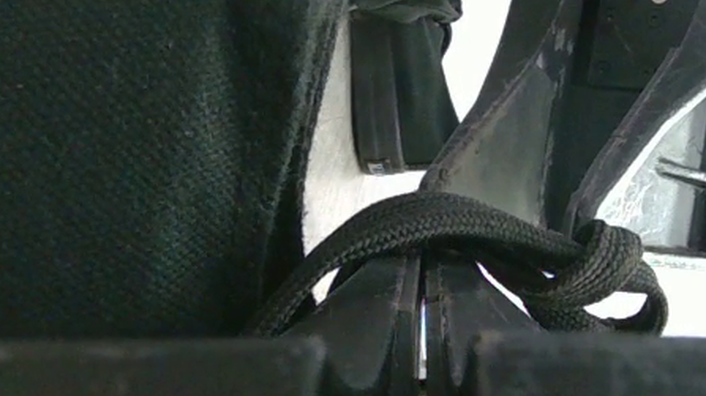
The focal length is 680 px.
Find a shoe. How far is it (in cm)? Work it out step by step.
Location: (405, 8)
Opposite edges: (352, 22), (457, 18)
Apparent span = sqrt((457 - 352)^2 + (22 - 18)^2) = 105 px
Real span ≈ 7.2 cm
Depth = focal length * real span / apparent span = 680 * 7.2 / 105 = 46.6 cm
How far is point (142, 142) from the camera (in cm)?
7.1
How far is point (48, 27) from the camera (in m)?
0.07
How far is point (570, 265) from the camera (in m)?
0.12
